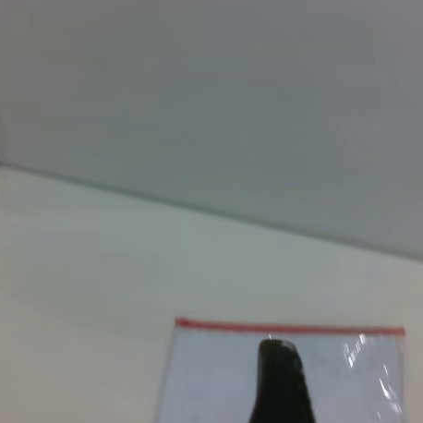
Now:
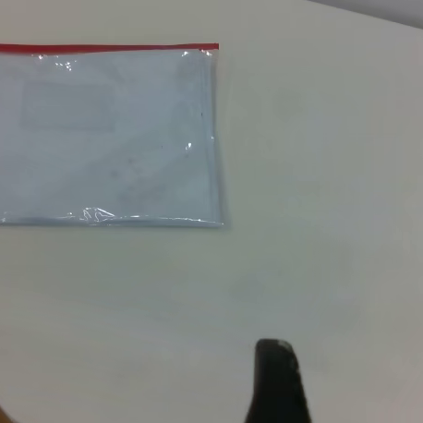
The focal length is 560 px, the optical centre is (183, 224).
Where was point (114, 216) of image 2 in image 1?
out of view
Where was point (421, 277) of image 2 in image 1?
out of view
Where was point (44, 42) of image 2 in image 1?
[262, 326]
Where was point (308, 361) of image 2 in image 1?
out of view
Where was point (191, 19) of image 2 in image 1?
[382, 305]
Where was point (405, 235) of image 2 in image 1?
out of view
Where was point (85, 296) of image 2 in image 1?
out of view
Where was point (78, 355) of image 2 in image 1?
out of view
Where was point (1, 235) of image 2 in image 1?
out of view
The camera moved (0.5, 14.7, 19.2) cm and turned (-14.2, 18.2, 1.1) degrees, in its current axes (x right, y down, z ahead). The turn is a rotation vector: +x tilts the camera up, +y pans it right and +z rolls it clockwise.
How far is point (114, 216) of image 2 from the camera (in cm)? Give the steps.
Same point in image 1: out of view, so can't triangulate
Estimated depth ~ 53.0 cm
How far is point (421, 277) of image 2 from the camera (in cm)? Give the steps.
Same point in image 1: out of view, so can't triangulate
Estimated depth ~ 53.4 cm
